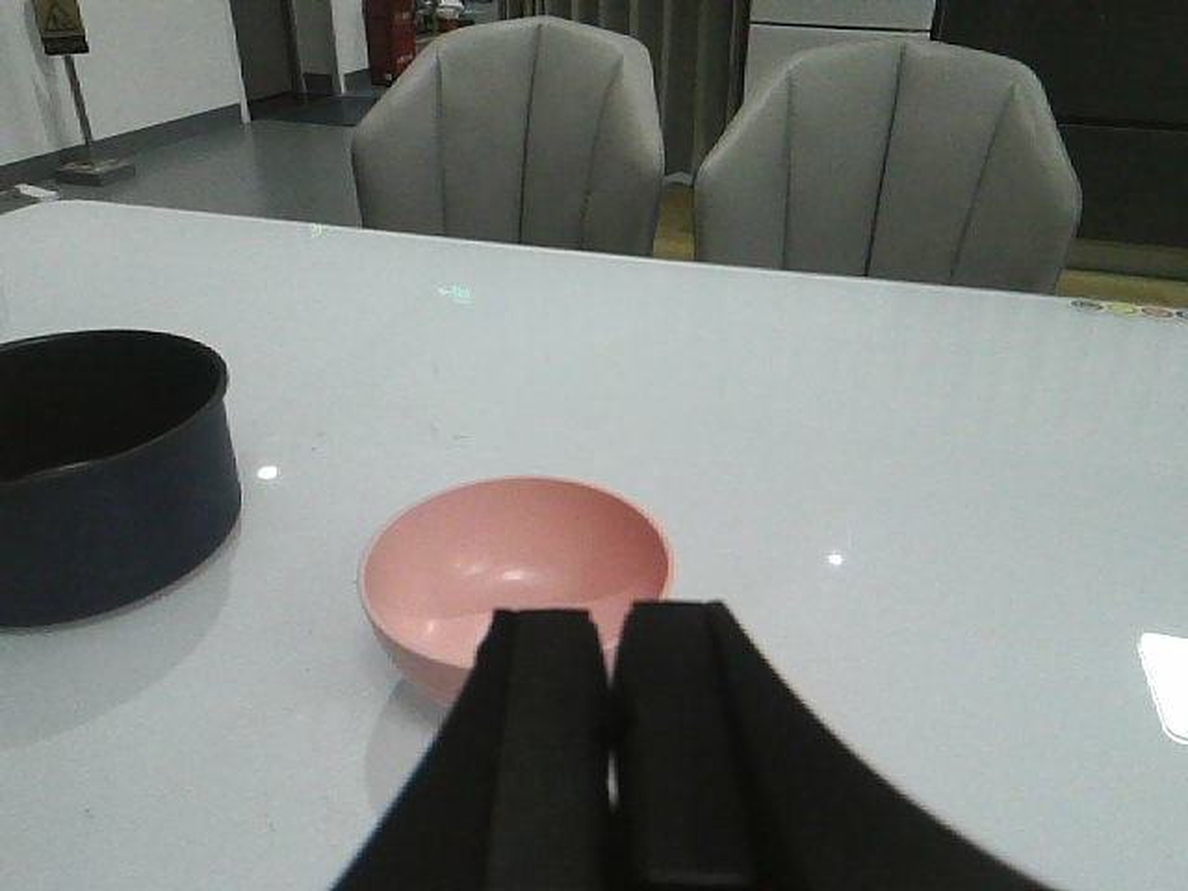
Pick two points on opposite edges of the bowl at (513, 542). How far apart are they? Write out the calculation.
Real size ≈ 13.3 cm
Edges: (370, 617), (664, 536)
Size in pixels = √((664 − 370)² + (617 − 536)²) = 305 px
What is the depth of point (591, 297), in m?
0.82
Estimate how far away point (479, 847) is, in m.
0.07
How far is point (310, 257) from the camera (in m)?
0.92
